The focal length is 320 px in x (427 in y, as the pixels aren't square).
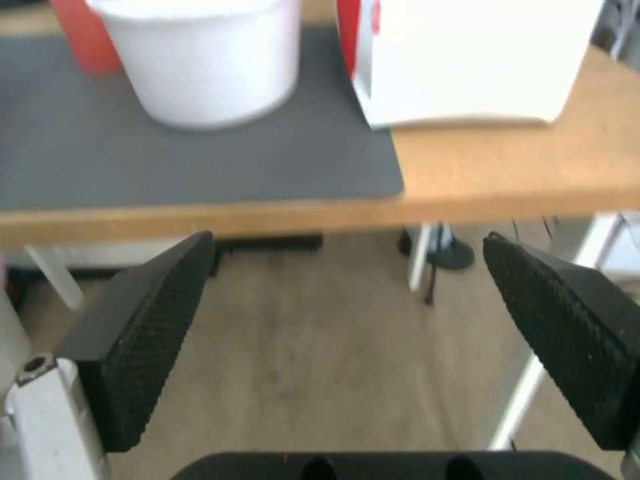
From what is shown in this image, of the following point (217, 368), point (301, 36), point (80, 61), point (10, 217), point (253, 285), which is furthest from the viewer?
point (253, 285)

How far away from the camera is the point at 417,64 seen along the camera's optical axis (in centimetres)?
30.8

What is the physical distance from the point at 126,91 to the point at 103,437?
0.428 m

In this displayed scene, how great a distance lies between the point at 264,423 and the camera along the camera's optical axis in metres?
0.963

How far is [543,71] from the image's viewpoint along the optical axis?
0.310m

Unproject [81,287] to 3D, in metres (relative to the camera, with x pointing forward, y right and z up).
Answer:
(1.292, -0.969, -0.148)

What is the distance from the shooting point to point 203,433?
0.945m

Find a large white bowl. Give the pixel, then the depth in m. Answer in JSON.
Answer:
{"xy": [199, 60], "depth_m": 0.295}

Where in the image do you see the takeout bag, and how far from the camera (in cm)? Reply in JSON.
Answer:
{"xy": [467, 60], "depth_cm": 30.6}

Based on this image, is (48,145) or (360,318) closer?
(48,145)

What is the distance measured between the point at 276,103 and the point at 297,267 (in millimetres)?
979

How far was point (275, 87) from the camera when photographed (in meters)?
0.358

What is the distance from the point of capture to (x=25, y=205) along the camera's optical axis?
0.890 feet

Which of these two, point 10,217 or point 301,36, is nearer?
point 10,217

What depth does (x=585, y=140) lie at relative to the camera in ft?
1.068

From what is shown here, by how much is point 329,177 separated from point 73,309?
1.375 metres

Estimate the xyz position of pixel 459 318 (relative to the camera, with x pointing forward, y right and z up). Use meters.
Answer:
(1.189, 0.506, -0.220)

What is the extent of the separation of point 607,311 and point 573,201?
0.257m

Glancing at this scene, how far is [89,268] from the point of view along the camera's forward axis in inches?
51.55
